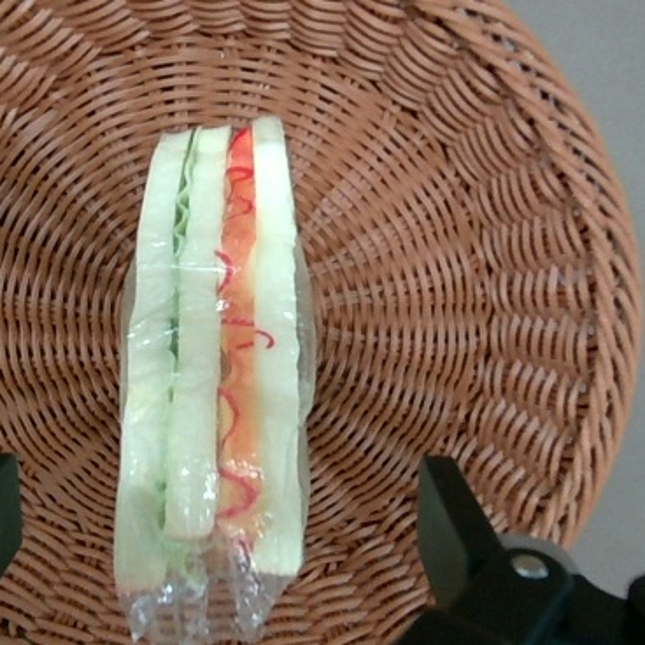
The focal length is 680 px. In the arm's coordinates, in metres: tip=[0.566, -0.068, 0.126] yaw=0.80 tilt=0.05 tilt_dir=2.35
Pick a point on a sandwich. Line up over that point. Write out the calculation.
Sandwich: pixel (212, 381)
Going straight down, the gripper lands at: (225, 456)
Offset right in the image ≈ -0.005 m
Offset up in the image ≈ 0.015 m
Image right, in the arm's axes = (cos(yaw), sin(yaw)) = (cos(0.80), sin(0.80)) = (0.697, 0.717)
Image up, in the arm's axes = (-sin(yaw), cos(yaw)) = (-0.717, 0.697)
Move = offset right · image right + offset up · image up = -0.005 · (0.697, 0.717) + 0.015 · (-0.717, 0.697) = (-0.014, 0.007) m
Goal = tip + move = (0.566, -0.068) + (-0.014, 0.007) = (0.552, -0.061) m
Distance to move = √((-0.014)² + 0.007²) = 0.016 m
Lined up already (within 0.02 m)? 0.016 < 0.02, so yes
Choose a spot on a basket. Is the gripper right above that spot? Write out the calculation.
Basket: pixel (463, 207)
Going straight down, the gripper lands at: (225, 456)
Offset right in the image ≈ 0.088 m
Offset up in the image ≈ 0.055 m
Image right, in the arm's axes = (cos(yaw), sin(yaw)) = (cos(0.80), sin(0.80)) = (0.697, 0.717)
Image up, in the arm's axes = (-sin(yaw), cos(yaw)) = (-0.717, 0.697)
Move = offset right · image right + offset up · image up = 0.088 · (0.697, 0.717) + 0.055 · (-0.717, 0.697) = (0.022, 0.101) m
Goal = tip + move = (0.566, -0.068) + (0.022, 0.101) = (0.588, 0.033) m
Distance to move = √(0.022² + 0.101²) = 0.103 m
Lined up (within 0.02 m)? 0.103 ≥ 0.02, so no
